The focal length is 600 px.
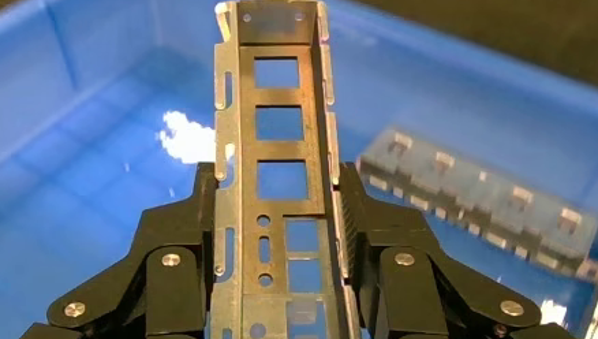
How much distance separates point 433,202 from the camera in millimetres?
302

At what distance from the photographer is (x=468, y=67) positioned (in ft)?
0.937

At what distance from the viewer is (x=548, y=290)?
0.910ft

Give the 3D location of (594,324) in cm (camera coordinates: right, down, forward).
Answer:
(12.2, 6.5, 25.8)

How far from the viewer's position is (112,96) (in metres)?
0.352

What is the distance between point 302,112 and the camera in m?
0.176

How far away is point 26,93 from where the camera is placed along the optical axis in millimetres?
314

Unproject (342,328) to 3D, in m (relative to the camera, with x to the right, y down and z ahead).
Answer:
(0.010, 0.037, 0.138)

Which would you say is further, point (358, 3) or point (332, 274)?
point (358, 3)

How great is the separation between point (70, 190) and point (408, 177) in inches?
6.86

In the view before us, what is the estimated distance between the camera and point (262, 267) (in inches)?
5.73

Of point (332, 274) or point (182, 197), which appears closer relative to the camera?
point (332, 274)

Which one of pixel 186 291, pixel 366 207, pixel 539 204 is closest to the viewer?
pixel 186 291

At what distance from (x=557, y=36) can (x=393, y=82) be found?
195 millimetres

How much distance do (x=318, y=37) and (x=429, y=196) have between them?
143 millimetres

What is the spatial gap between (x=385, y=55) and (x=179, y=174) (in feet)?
0.403

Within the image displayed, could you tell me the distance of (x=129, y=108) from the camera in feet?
1.133

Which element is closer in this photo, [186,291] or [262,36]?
[186,291]

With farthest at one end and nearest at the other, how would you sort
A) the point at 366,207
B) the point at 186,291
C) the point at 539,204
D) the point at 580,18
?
the point at 580,18
the point at 539,204
the point at 366,207
the point at 186,291

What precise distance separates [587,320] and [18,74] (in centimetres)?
29.9

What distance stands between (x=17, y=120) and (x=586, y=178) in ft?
0.951

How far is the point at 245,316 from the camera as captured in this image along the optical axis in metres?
0.137

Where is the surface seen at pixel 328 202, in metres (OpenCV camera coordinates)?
(0.007, 0.009, 0.157)
